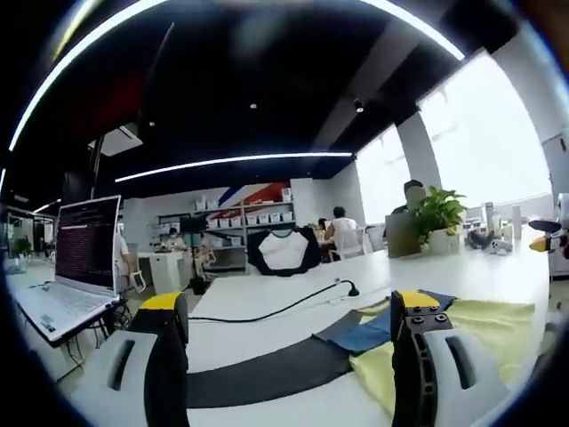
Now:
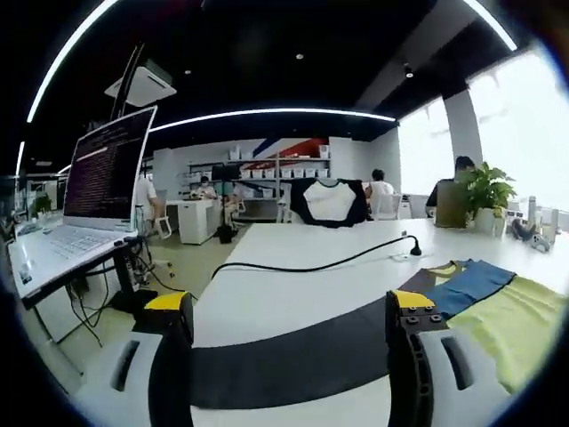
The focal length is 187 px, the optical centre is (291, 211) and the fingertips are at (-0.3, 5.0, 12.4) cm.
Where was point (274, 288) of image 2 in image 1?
[224, 335]
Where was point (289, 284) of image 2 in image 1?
[237, 331]
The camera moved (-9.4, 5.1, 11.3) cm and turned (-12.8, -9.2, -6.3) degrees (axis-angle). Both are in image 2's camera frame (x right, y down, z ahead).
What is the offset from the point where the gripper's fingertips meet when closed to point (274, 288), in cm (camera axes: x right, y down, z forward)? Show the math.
In image 1: (224, 335)
Lens distortion: too large to triangulate
Estimated depth ≈ 32.8 cm
Right of the camera ≈ -3.1 cm
Down from the camera ≈ 14.5 cm
From the fingertips = (right, down, depth) - fingertips = (-3.1, 14.5, 32.8) - (-0.3, 5.0, 12.4) = (-2.8, 9.5, 20.4) cm
Between the fingers? no
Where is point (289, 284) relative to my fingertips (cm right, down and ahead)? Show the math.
In image 1: (237, 331)
Lens distortion: too large to triangulate
Estimated depth ≈ 34.6 cm
Right of the camera ≈ -0.3 cm
Down from the camera ≈ 14.2 cm
From the fingertips = (right, down, depth) - fingertips = (-0.3, 14.2, 34.6) - (-0.3, 5.0, 12.4) = (0.0, 9.2, 22.2) cm
Between the fingers? no
